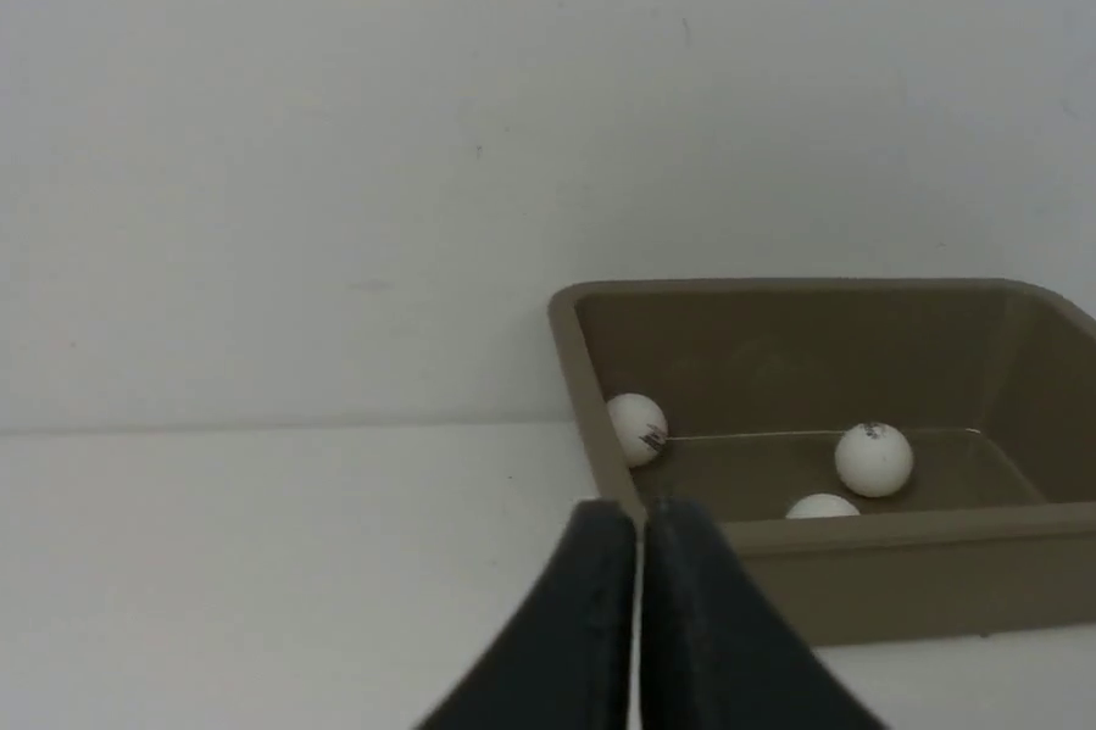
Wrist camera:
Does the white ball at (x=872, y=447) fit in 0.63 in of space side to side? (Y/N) N
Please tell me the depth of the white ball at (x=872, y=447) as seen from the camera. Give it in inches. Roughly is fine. 22 in
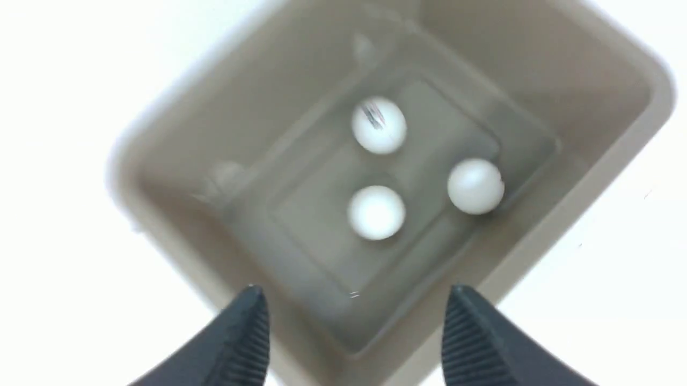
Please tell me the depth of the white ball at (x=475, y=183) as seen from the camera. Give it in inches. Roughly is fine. 13 in
